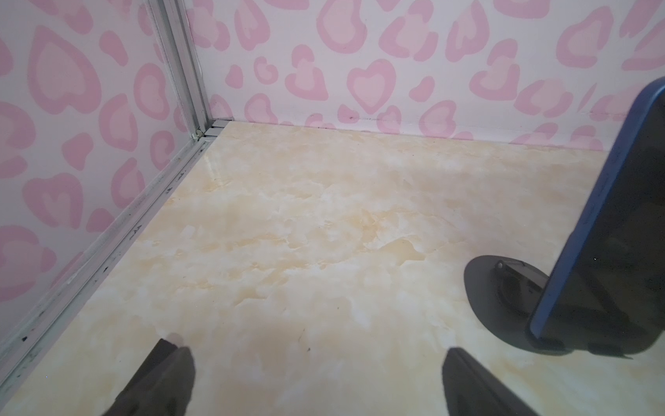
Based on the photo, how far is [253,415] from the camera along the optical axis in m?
0.161

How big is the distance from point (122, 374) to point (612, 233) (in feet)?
1.011

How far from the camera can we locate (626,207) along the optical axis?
141mm

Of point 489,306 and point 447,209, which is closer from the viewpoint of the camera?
point 489,306

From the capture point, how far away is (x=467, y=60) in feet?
1.258

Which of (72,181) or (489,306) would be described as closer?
(489,306)

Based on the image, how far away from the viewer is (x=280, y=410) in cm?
16.4

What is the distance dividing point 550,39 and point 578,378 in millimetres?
375

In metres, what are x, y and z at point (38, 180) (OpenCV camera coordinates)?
(-0.285, -0.025, 0.238)

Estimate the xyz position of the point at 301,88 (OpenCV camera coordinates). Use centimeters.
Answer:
(-5.2, -18.1, 42.6)

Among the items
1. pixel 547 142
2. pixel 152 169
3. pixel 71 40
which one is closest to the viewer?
pixel 71 40

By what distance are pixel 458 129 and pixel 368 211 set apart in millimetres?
255

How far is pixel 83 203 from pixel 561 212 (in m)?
0.542

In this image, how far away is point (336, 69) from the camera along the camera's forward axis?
0.405 metres

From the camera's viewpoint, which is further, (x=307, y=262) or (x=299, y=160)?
(x=299, y=160)

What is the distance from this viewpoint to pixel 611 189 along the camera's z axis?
0.453ft

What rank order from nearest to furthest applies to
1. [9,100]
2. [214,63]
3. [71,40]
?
[9,100] → [71,40] → [214,63]

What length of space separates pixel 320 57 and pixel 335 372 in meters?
0.384

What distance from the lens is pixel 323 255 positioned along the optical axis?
0.823 ft

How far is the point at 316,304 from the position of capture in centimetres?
21.5

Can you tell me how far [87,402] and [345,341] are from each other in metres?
0.173

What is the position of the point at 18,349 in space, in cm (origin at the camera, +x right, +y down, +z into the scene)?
(-26.1, 11.0, 20.1)

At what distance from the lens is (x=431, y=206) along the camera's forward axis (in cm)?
30.7
